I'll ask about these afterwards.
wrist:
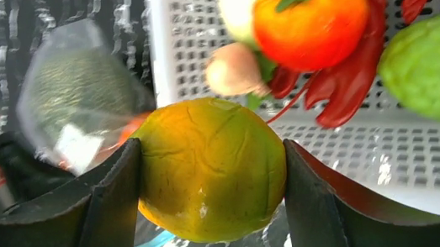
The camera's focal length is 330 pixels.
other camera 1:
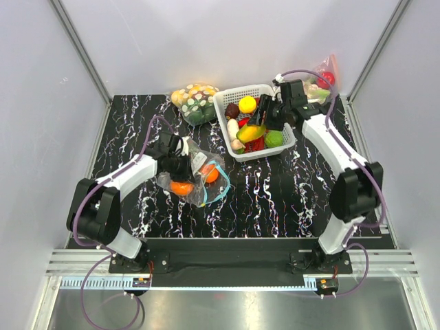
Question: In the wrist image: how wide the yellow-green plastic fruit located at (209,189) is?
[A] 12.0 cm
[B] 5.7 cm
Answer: [B] 5.7 cm

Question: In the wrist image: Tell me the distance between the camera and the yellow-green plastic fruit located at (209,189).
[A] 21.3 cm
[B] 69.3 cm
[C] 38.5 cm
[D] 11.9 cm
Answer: [D] 11.9 cm

